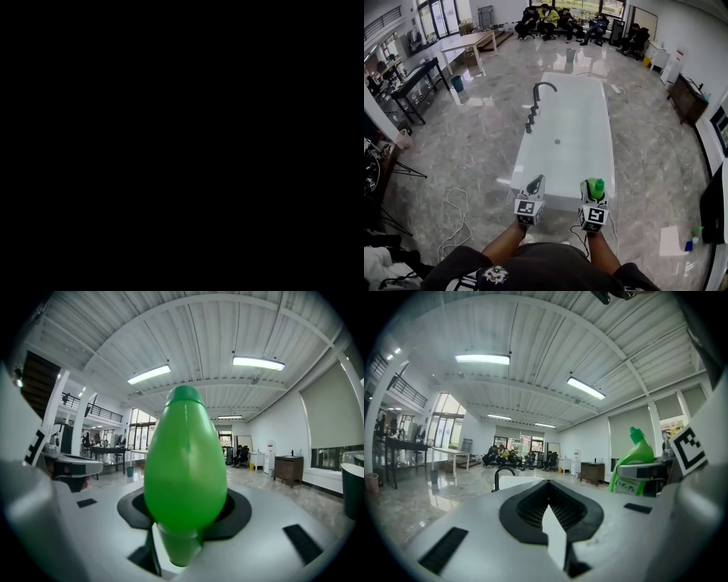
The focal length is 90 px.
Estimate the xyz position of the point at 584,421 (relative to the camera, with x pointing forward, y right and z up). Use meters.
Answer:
(4.278, 1.952, 0.800)

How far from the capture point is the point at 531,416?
4296 mm

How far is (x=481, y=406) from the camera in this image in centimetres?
340.8

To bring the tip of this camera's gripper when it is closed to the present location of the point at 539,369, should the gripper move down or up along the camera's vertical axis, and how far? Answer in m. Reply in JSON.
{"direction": "up", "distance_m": 1.687}

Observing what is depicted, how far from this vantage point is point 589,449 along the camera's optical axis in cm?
380.0

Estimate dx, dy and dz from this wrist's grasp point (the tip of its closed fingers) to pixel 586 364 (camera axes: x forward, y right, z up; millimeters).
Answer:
(1379, 860, 1671)

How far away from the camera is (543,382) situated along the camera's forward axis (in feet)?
7.18

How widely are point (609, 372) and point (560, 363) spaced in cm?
108.6

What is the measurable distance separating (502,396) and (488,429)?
2.79 meters

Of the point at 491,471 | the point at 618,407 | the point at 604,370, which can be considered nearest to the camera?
the point at 604,370

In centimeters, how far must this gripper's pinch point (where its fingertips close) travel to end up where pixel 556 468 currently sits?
556.3

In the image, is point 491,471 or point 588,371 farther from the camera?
point 491,471

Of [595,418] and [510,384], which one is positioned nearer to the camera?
[510,384]

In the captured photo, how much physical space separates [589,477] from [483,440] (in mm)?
5881

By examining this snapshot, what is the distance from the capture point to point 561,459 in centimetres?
496.9

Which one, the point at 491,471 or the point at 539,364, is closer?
the point at 539,364

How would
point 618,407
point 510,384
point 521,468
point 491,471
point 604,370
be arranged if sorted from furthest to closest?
1. point 521,468
2. point 491,471
3. point 618,407
4. point 510,384
5. point 604,370

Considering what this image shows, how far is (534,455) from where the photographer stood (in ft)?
16.68

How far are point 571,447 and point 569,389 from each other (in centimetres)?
340.4

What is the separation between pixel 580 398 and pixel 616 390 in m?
1.22

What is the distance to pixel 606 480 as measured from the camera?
8.774 feet

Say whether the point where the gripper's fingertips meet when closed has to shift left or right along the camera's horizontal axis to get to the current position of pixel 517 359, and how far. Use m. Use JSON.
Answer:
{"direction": "left", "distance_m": 0.662}

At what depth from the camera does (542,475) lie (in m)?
3.93

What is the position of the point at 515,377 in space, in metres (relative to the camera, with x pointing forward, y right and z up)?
(2.011, -0.874, 1.627)

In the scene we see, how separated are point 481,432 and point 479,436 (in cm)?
28.3

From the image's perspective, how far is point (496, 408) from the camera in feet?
12.27

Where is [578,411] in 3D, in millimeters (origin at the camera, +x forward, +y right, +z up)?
(3689, 1426, 1158)
